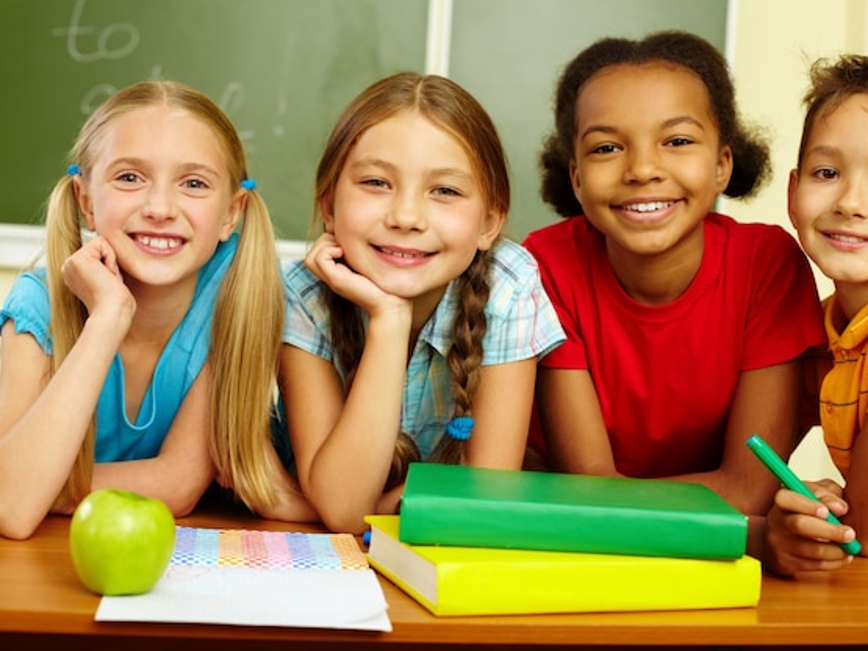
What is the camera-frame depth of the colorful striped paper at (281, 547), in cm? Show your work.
Edge pixels: (175, 545), (362, 553)
Actual size across the view: about 17.6 cm
Size in pixels = sqrt((362 - 175)^2 + (553 - 545)^2) = 187 px
Focal length: about 1090 px
Depth = focal length * actual size / size in pixels = 1090 * 17.6 / 187 = 102.6 cm
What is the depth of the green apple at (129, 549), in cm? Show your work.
Edge pixels: (120, 489), (120, 596)
Actual size across the view: about 8.2 cm
Size in pixels = 596 - 489 = 107 px
Depth = focal length * actual size / size in pixels = 1090 * 8.2 / 107 = 83.5 cm
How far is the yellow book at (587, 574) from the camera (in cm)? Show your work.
Edge pixels: (369, 562), (758, 604)
Actual size across the view: about 32.0 cm
Size in pixels = sqrt((758 - 369)^2 + (604 - 562)^2) = 391 px
Depth = focal length * actual size / size in pixels = 1090 * 32.0 / 391 = 89.2 cm
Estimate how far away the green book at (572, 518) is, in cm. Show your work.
Edge pixels: (399, 502), (747, 524)
Actual size across the view: about 29.3 cm
Size in pixels = sqrt((747 - 399)^2 + (524 - 502)^2) = 349 px
Depth = focal length * actual size / size in pixels = 1090 * 29.3 / 349 = 91.5 cm
